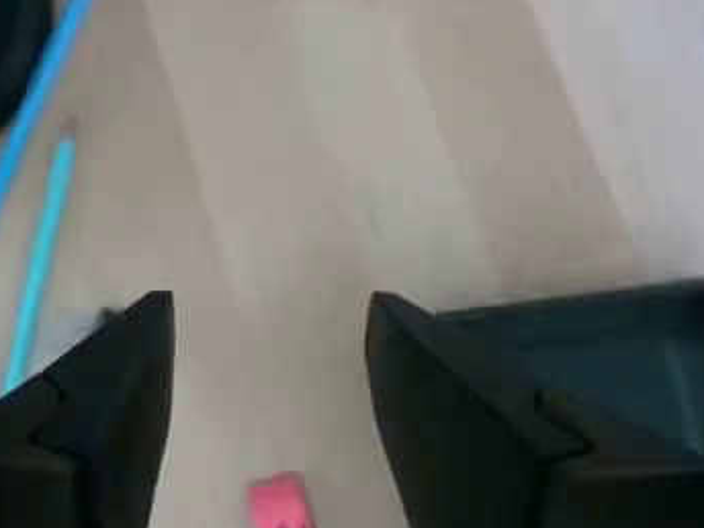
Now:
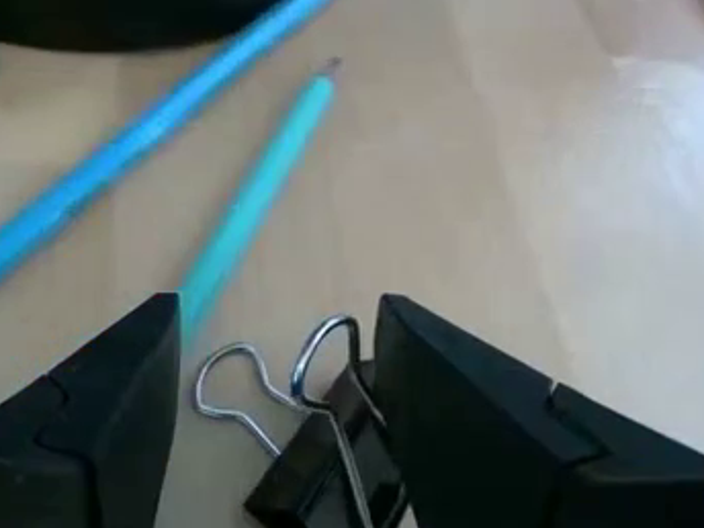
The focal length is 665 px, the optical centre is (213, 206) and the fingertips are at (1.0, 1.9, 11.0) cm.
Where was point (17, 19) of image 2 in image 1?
out of view
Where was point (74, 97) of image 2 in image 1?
out of view
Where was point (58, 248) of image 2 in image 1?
out of view
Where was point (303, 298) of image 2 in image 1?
[87, 297]
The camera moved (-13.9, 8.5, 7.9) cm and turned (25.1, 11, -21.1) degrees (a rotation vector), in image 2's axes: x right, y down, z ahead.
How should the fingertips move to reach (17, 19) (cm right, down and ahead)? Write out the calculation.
In image 1: out of view, so can't triangulate
Estimated depth ≈ 14.8 cm
Right of the camera = (x − centre x) × depth ÷ focal length = (17 − 213) × 14.8 ÷ 665 = -4.4 cm
Down from the camera = (y − centre y) × depth ÷ focal length = (19 − 206) × 14.8 ÷ 665 = -4.2 cm
From the fingertips = (right, down, depth) − fingertips = (-4.4, -4.2, 14.8) − (1.0, 1.9, 11.0) = (-5.4, -6.1, 3.8) cm
Is that point where the fingertips would close? no
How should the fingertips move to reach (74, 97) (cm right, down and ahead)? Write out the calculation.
In image 1: out of view, so can't triangulate
Estimated depth ≈ 14.9 cm
Right of the camera = (x − centre x) × depth ÷ focal length = (74 − 213) × 14.9 ÷ 665 = -3.1 cm
Down from the camera = (y − centre y) × depth ÷ focal length = (97 − 206) × 14.9 ÷ 665 = -2.4 cm
From the fingertips = (right, down, depth) − fingertips = (-3.1, -2.4, 14.9) − (1.0, 1.9, 11.0) = (-4.1, -4.3, 3.9) cm
Is that point where the fingertips would close? no
